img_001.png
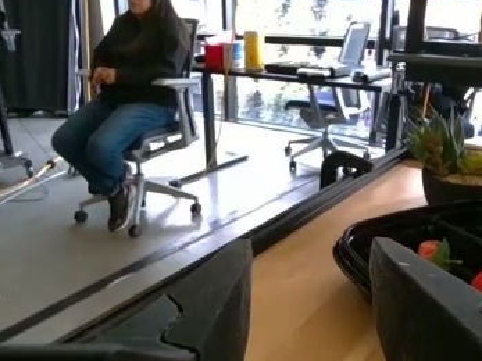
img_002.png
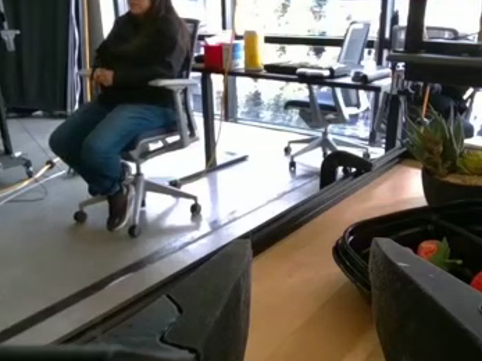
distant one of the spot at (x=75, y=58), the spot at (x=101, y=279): spot at (x=75, y=58)
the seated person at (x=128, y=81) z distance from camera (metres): 2.2
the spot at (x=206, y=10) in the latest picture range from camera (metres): 3.8
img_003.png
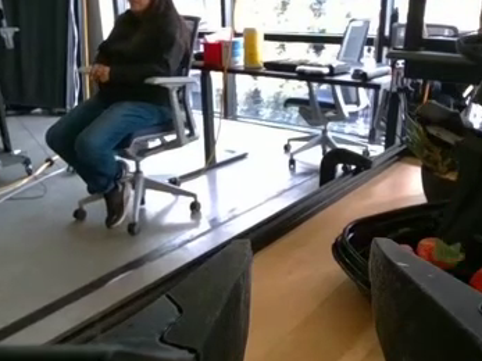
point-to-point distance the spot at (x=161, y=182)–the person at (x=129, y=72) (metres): 0.7
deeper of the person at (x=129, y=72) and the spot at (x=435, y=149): person at (x=129, y=72)
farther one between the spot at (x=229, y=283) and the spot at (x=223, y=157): spot at (x=223, y=157)
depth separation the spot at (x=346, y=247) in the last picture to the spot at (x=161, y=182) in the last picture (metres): 2.2
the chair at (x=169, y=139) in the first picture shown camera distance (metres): 2.5
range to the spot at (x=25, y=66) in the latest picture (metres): 3.9
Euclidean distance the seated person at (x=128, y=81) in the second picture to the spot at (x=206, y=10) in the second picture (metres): 1.9
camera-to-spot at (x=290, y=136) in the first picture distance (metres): 3.7
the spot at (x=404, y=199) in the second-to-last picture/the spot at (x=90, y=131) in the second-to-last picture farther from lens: spot at (x=90, y=131) in the second-to-last picture
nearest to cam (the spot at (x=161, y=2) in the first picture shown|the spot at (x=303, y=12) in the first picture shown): spot at (x=161, y=2) in the first picture shown
